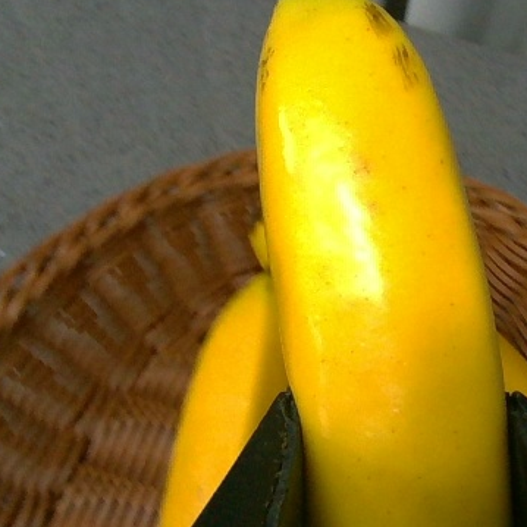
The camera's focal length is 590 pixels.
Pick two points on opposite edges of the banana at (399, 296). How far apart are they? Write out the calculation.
Physical size ≈ 3.3 cm
Edge pixels: (278, 308), (487, 289)
Size in pixels = √((487 - 278)² + (308 - 289)²) = 210 px
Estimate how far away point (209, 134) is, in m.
0.350
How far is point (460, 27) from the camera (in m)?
0.425
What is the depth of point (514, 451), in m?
0.088
